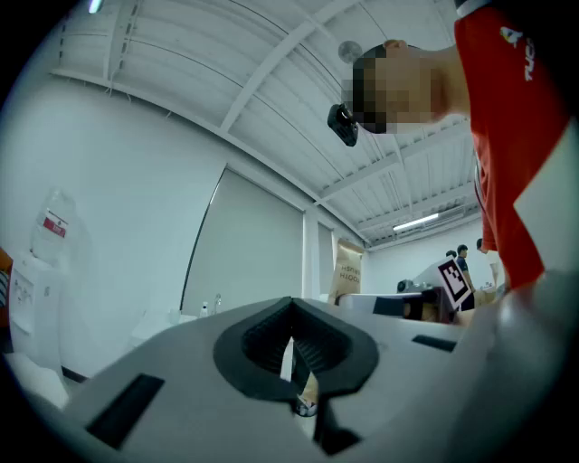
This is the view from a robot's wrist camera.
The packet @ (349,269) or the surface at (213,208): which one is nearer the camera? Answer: packet @ (349,269)
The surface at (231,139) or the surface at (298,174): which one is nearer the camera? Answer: surface at (231,139)
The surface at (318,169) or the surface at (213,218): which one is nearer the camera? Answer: surface at (213,218)
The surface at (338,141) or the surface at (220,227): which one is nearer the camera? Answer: surface at (220,227)
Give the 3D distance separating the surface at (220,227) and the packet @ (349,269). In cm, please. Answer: 147
